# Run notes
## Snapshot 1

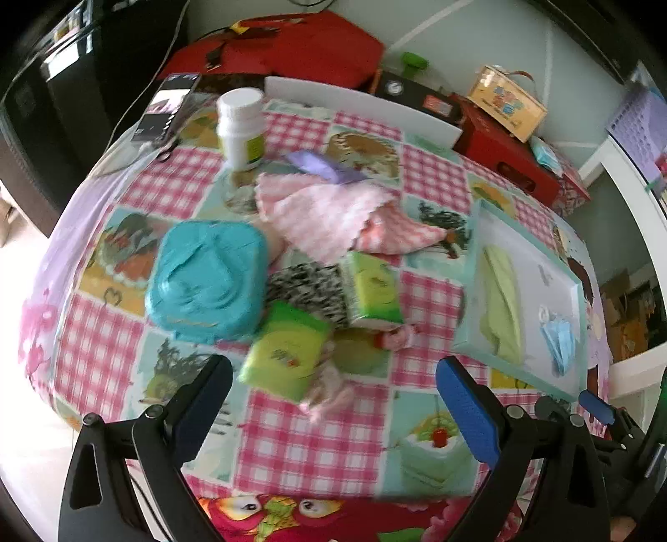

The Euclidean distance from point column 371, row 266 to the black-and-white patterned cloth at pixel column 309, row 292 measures 0.057 metres.
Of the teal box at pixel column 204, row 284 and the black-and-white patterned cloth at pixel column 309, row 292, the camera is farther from the black-and-white patterned cloth.
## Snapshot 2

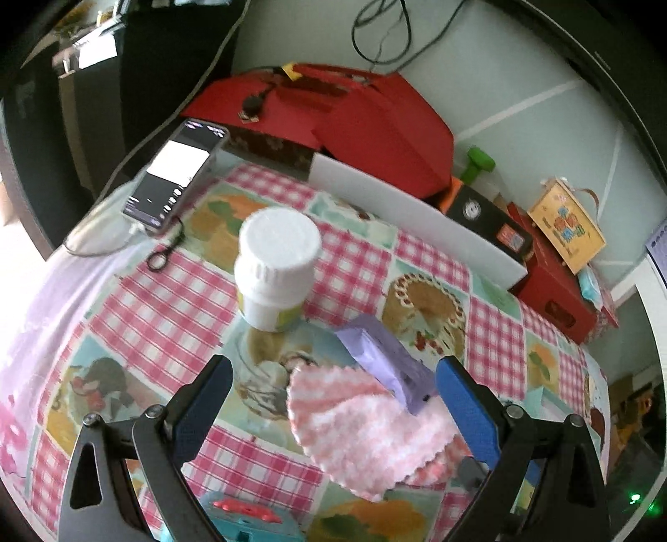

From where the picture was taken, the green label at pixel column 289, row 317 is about 0.195 metres away.
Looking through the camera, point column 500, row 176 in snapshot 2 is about 0.512 metres away.
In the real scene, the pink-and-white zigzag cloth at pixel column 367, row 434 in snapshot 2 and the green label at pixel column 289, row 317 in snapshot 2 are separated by 0.113 metres, point to point.
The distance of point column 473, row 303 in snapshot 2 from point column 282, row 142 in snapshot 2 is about 0.462 metres.
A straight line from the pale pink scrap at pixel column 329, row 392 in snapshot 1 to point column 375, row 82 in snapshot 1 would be 0.499 metres long.
